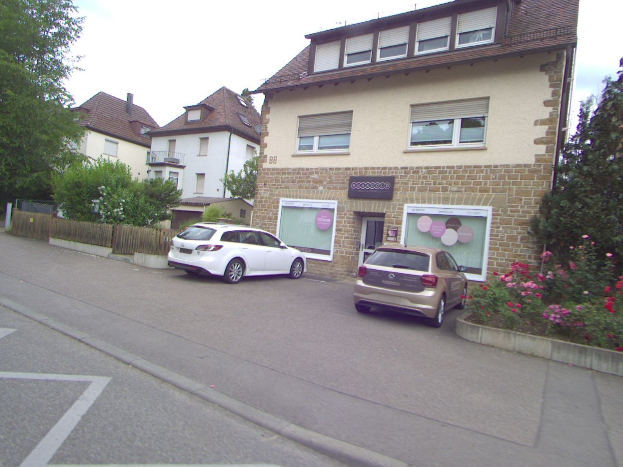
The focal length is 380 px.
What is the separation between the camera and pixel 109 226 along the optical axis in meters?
12.1

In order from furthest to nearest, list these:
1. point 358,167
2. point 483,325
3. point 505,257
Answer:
1. point 358,167
2. point 505,257
3. point 483,325

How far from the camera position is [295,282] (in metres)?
11.5

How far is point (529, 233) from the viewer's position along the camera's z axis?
10.1 meters

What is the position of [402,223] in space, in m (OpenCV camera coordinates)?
(2.90, -0.31, 12.29)

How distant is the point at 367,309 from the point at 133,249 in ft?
27.8

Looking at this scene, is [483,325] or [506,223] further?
[506,223]

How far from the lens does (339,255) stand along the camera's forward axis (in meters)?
13.4

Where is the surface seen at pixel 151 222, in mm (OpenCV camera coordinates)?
(-5607, -362, 13532)

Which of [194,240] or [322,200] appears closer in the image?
[194,240]

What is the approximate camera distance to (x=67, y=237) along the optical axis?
44.2 ft

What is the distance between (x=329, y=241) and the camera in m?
13.9

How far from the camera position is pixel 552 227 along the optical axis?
9.41m

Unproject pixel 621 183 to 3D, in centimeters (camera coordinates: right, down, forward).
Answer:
(702, -110, 868)

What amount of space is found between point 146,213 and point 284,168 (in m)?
5.23

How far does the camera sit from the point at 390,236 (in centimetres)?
1242

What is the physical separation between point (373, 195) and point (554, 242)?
17.6ft

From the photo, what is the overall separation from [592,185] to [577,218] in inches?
59.4

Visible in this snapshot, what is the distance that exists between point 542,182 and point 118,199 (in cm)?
1265

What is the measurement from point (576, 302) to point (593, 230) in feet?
6.87

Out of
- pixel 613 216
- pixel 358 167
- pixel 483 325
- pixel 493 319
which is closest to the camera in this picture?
pixel 483 325

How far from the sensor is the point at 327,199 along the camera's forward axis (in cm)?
1381
